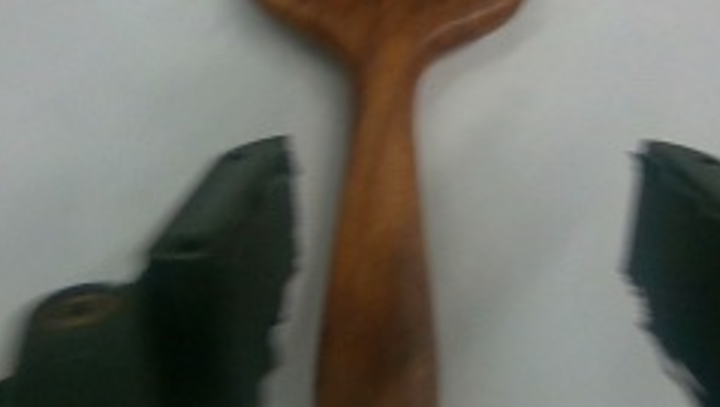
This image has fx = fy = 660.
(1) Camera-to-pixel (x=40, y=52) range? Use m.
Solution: 0.192 m
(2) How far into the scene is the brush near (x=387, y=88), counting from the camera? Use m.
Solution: 0.171 m
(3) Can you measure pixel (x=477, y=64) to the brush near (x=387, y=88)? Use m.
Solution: 0.035 m
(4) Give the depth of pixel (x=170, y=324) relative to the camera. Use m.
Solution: 0.075 m
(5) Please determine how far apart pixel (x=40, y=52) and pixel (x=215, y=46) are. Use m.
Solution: 0.050 m
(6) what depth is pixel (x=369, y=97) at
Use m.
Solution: 0.171 m
